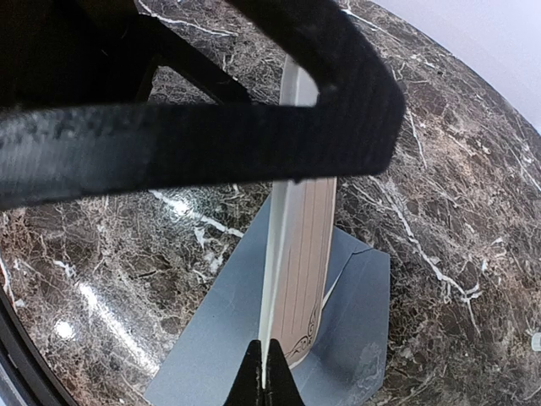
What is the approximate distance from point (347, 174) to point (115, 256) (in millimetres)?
247

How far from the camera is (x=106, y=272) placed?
0.763 feet

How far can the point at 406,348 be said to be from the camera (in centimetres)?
22.1

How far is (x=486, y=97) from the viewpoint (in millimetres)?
353

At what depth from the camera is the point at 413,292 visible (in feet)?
0.789

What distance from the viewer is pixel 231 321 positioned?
0.729ft

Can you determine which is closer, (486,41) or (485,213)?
(485,213)

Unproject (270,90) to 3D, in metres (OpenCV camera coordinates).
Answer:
(0.009, -0.129, 0.315)

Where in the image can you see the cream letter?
(304, 228)

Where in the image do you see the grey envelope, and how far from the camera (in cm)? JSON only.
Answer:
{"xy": [211, 355], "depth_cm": 21.1}

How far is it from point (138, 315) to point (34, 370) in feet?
0.451

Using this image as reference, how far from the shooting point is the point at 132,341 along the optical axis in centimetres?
21.3

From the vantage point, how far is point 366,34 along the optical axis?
37.7 cm

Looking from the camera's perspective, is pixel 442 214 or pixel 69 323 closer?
pixel 69 323

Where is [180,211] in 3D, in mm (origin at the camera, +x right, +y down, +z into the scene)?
(-75, 7, 258)

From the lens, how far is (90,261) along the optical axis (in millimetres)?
235

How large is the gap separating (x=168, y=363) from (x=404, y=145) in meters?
0.326

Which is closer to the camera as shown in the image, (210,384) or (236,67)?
(210,384)
